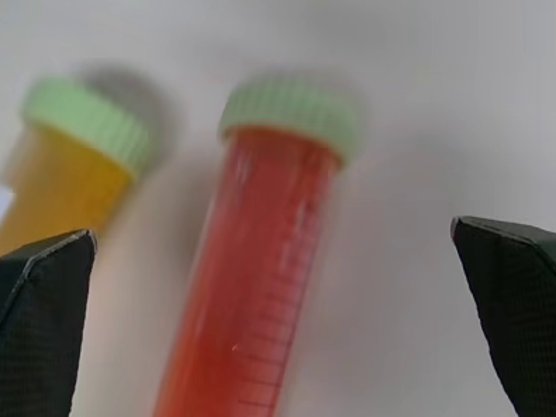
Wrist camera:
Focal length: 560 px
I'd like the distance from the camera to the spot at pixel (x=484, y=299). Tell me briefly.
9.6 cm from the camera.

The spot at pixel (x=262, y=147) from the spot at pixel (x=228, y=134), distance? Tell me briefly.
Best guess: 1.2 cm.

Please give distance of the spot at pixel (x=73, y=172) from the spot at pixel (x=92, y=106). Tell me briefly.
Straight line: 1.7 cm.

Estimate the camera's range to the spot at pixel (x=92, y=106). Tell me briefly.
The depth is 13.4 cm.

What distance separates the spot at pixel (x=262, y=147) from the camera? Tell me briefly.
Maybe 13.4 cm.

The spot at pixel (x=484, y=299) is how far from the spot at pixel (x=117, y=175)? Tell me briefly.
Straight line: 8.9 cm.

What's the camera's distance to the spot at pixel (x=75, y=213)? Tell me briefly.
It's roughly 13.3 cm from the lens.

